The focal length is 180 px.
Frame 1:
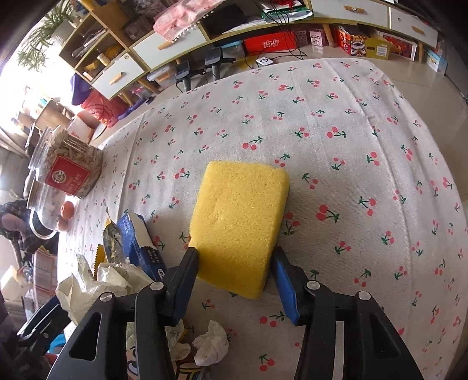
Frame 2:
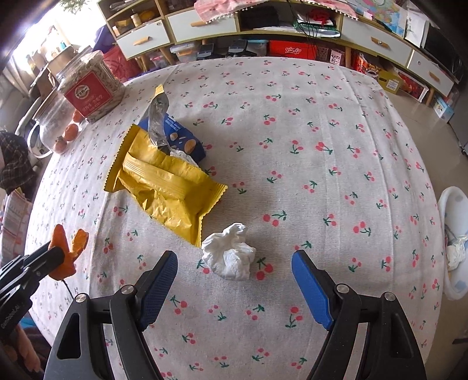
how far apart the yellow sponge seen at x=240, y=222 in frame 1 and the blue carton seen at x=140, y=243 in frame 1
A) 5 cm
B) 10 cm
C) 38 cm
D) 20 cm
B
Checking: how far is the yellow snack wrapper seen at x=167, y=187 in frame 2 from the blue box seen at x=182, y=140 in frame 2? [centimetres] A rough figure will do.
5 cm
